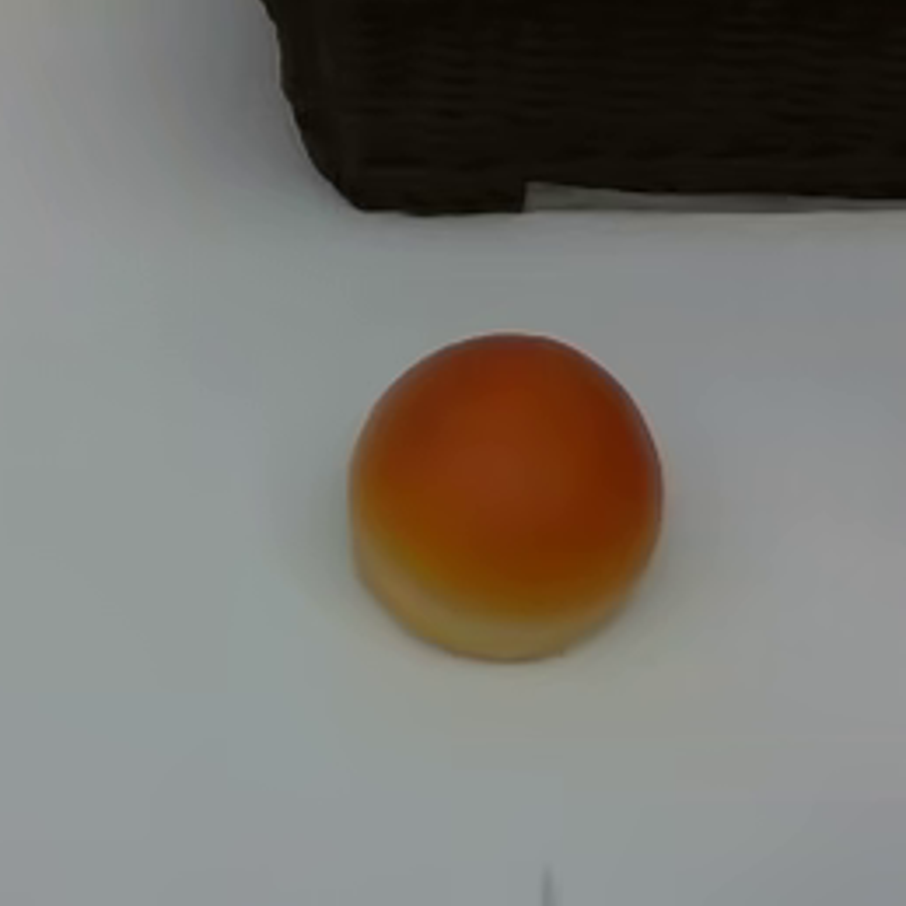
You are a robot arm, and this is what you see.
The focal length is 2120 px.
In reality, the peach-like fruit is 0.06 metres wide.
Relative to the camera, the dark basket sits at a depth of 0.46 metres.
